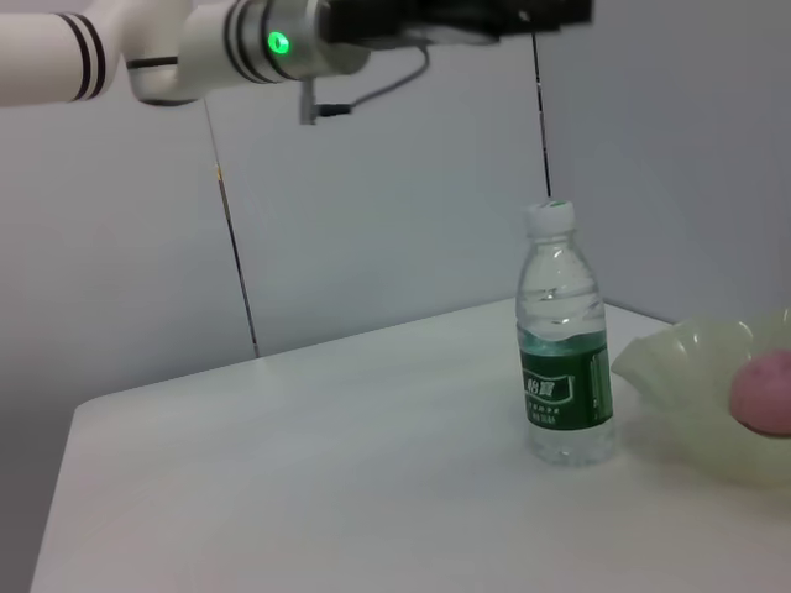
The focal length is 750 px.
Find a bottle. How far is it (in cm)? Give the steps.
Position in the image: (561, 326)
Edges: (551, 201), (573, 465)
Size in the image = √((573 − 551)² + (465 − 201)²) = 265 px
Physical size ≈ 17.7 cm
Depth = focal length × physical size / size in the image = 750 × 17.7 / 265 = 50.1 cm
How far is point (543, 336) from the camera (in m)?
0.48
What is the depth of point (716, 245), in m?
0.69
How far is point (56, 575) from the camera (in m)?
0.47
